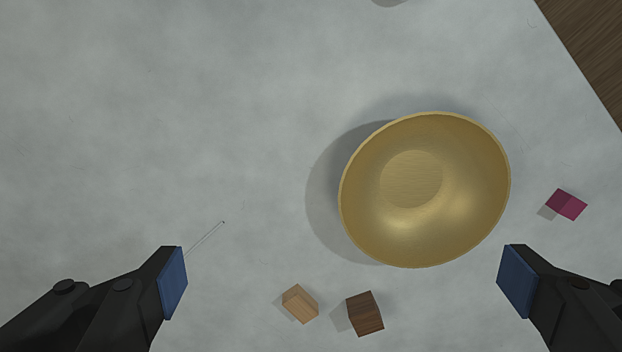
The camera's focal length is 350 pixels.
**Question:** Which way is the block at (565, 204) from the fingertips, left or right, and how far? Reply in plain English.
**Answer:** For the fingers to line up with the block at (565, 204), the hand should shift 277 millimetres right.

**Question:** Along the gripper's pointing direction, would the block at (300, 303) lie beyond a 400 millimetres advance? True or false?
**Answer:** False.

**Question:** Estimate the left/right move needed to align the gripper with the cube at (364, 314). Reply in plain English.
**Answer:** The side offset from the fingertips to the cube at (364, 314) works out to 55 millimetres right.

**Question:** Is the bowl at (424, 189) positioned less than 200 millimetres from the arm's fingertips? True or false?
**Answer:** False.

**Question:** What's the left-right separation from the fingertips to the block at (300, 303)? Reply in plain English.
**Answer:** Relative to the jaws, the side-to-side position of the block at (300, 303) is 24 millimetres left.

